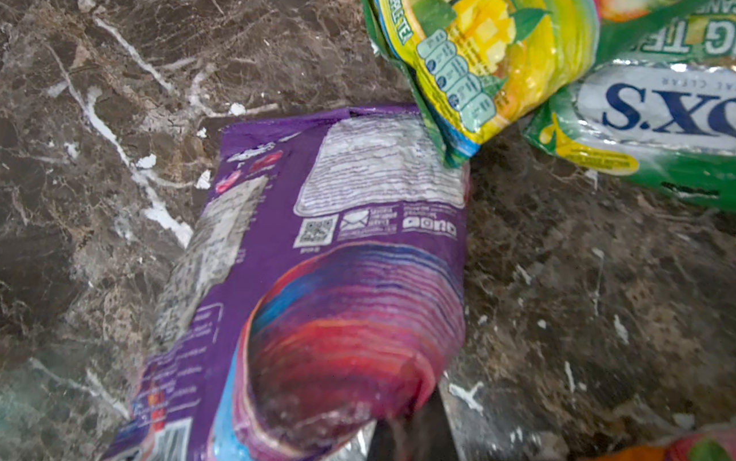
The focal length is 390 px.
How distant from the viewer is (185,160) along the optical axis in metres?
0.218

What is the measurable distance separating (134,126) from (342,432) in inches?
8.41

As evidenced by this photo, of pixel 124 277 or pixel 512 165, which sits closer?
pixel 512 165

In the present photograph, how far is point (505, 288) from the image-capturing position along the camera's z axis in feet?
0.534

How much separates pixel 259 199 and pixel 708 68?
6.78 inches

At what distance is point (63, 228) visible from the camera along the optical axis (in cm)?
23.9

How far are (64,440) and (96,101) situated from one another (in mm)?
170

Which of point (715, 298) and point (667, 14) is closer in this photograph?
point (667, 14)

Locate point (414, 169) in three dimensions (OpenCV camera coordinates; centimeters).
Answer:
(1.7, -2.1, 13.7)

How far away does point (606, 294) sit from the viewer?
150 mm

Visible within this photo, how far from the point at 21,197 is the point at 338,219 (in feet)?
0.755

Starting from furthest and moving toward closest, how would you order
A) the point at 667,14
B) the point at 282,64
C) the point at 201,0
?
the point at 201,0, the point at 282,64, the point at 667,14

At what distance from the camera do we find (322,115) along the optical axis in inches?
7.48

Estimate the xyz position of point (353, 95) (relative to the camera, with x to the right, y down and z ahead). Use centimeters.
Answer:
(-0.7, -6.4, 19.1)

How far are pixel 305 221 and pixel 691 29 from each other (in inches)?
6.02

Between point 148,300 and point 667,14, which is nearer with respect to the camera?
point 667,14

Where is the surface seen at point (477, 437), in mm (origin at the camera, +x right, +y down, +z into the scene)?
(46, 78, 163)

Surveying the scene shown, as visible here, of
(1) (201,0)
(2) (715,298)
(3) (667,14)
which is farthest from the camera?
(1) (201,0)

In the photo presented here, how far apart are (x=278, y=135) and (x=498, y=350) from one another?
13.6 cm

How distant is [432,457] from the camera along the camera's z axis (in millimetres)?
73

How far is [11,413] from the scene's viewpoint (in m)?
0.236

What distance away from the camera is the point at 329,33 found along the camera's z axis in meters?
0.198

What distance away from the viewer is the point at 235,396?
0.100m
